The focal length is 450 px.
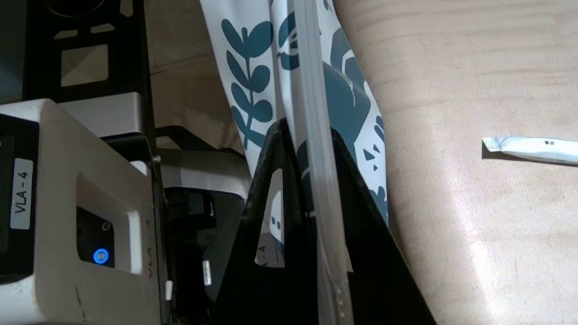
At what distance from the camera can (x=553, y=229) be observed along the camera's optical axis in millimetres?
273

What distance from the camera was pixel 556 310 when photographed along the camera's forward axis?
0.26 m

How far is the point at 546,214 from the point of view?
0.906ft

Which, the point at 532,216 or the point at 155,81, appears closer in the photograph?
the point at 532,216

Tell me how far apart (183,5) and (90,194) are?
3.181 feet

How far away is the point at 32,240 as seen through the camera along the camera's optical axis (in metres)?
0.24

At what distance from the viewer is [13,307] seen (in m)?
0.23

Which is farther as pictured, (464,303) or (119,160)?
(119,160)

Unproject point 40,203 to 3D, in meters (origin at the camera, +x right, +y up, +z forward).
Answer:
(-0.143, -0.024, 0.252)

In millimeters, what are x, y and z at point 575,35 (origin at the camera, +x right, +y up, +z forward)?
(191, 85, 310)

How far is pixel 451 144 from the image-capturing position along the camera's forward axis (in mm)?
293

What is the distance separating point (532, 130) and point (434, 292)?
11.9 centimetres

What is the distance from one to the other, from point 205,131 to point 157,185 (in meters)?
0.58

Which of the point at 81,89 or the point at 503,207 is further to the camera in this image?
the point at 81,89

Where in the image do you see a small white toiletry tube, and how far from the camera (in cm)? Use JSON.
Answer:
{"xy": [548, 151], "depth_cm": 27.5}

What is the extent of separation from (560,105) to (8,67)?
1122 millimetres

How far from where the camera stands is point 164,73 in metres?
1.15

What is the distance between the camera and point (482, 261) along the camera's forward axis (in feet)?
0.89
